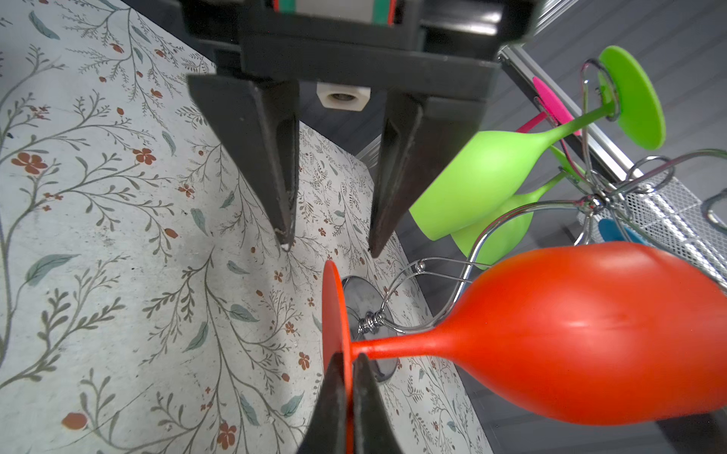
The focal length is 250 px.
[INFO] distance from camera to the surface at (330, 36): 6.1 centimeters
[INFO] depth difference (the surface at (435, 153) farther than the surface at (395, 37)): 2.0 centimeters
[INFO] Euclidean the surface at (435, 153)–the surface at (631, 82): 18.6 centimeters
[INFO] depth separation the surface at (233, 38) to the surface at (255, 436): 13.8 centimeters
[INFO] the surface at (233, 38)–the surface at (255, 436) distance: 25.6 centimeters
